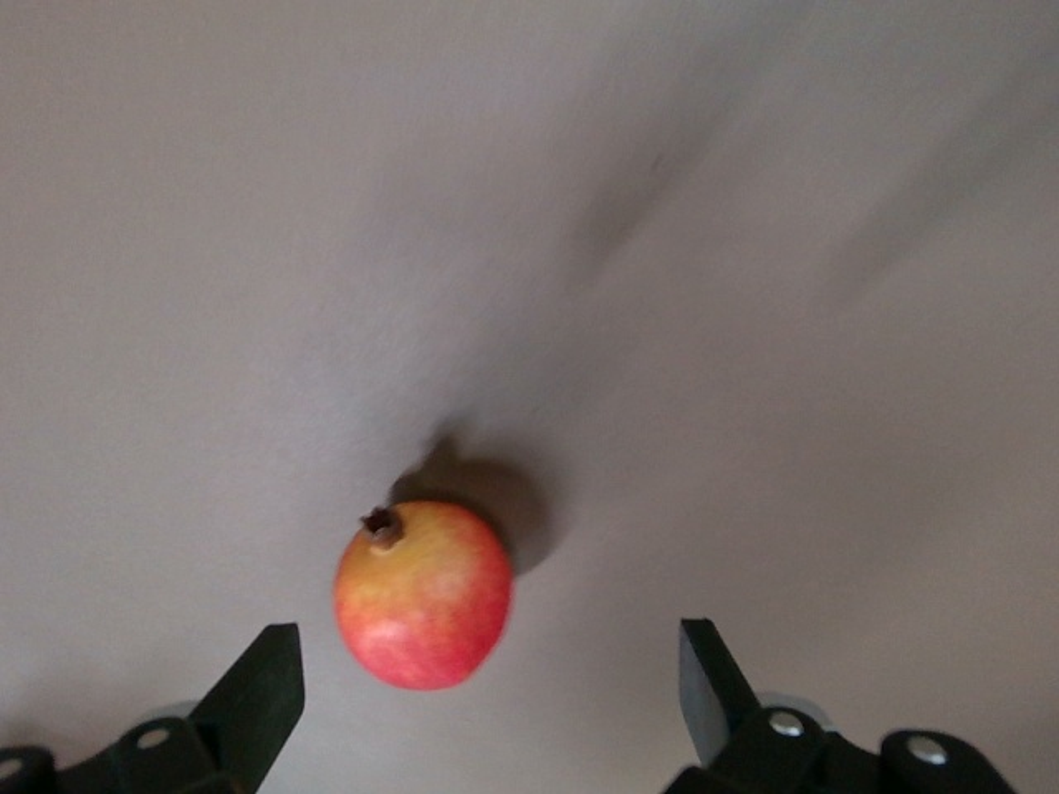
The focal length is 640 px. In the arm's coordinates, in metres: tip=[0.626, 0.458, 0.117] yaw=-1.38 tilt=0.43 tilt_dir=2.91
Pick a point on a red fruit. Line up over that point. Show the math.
Red fruit: pixel (424, 571)
Where the gripper would land: (554, 414)
Offset right in the image ≈ -0.042 m
Offset up in the image ≈ -0.046 m
Image right, in the arm's axes = (cos(yaw), sin(yaw)) = (cos(-1.38), sin(-1.38)) = (0.190, -0.982)
Image up, in the arm's axes = (-sin(yaw), cos(yaw)) = (0.982, 0.190)
Move = offset right × image right + offset up × image up = -0.042 × (0.190, -0.982) + (-0.046) × (0.982, 0.190) = (-0.053, 0.033) m
Goal = tip + move = (0.626, 0.458) + (-0.053, 0.033) = (0.573, 0.491) m
Distance to move = √((-0.053)² + 0.033²) = 0.062 m
Already lined up (within 0.02 m)? 0.062 ≥ 0.02, so no
